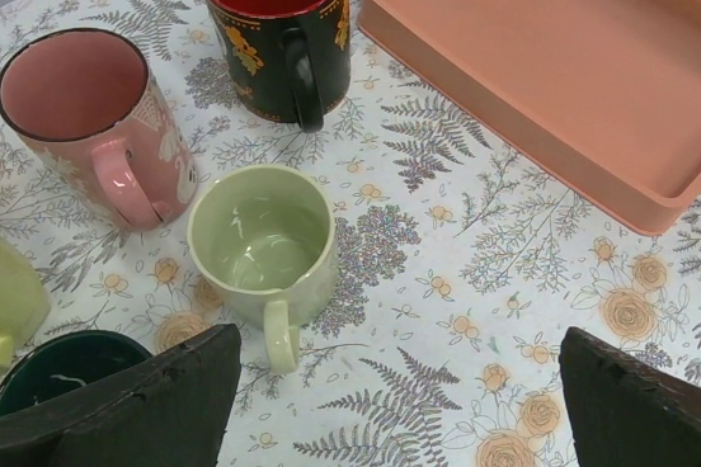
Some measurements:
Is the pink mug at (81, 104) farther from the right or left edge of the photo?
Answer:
right
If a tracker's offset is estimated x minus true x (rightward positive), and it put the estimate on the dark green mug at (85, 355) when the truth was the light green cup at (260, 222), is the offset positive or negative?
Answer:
negative
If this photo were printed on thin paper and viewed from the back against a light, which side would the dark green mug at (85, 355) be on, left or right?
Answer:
right
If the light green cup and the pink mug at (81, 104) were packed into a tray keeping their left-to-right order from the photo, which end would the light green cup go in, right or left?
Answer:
right
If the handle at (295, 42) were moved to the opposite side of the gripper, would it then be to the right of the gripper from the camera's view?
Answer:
yes
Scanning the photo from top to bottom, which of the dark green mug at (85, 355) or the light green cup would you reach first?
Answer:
the light green cup
